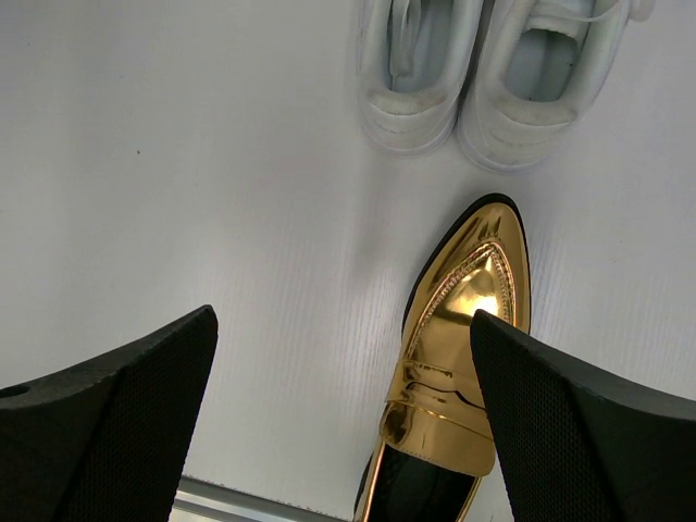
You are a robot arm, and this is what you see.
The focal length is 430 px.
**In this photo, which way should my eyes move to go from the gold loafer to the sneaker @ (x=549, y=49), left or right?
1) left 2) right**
2

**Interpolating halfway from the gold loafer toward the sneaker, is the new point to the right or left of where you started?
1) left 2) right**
2

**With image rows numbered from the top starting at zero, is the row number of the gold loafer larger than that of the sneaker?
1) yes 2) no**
1

